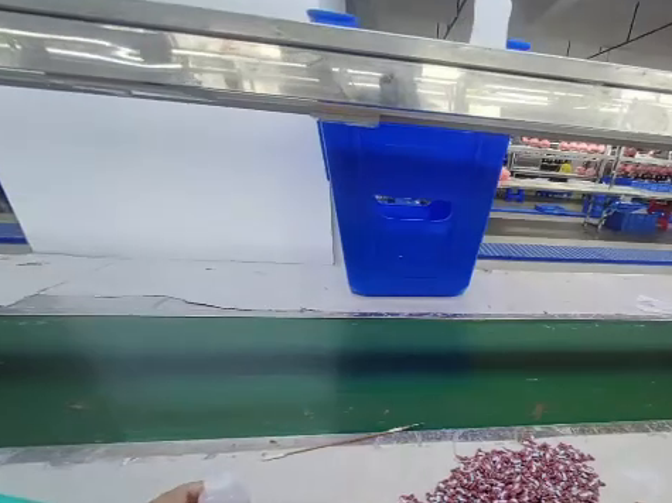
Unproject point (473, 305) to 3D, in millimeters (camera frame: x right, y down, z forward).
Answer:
(281, 147, 923)

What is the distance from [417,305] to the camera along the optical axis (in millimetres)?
939

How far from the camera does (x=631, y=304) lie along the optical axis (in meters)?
0.904

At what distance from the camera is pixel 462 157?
844 millimetres

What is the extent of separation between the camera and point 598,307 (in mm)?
891

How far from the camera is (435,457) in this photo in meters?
0.446

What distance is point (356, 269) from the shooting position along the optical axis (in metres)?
0.977

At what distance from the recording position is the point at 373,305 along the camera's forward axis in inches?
37.27

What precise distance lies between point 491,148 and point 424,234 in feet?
0.799

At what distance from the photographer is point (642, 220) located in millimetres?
5073

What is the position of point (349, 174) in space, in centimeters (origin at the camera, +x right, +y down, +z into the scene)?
(3.0, -17.9, 90.1)

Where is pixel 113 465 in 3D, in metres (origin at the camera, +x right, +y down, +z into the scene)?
(-0.222, 0.290, 0.494)

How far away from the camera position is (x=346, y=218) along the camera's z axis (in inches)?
37.22
